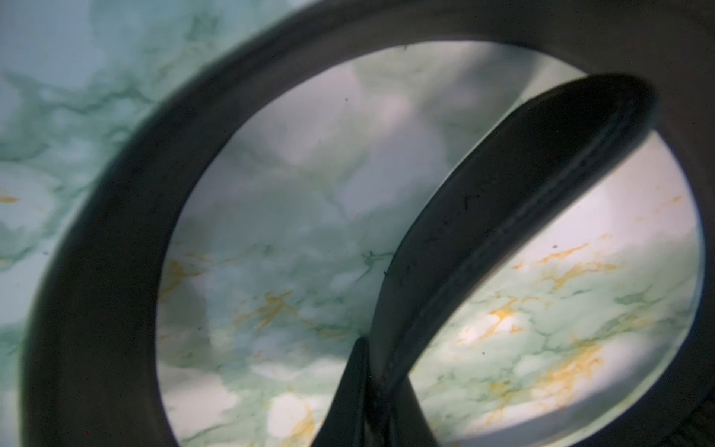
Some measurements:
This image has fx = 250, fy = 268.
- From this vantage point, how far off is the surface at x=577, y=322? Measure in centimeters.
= 10.1
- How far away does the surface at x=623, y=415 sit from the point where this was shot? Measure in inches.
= 4.7
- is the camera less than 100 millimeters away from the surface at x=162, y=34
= yep
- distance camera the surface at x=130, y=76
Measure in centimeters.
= 6.4
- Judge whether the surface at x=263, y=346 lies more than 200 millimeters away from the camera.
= nope
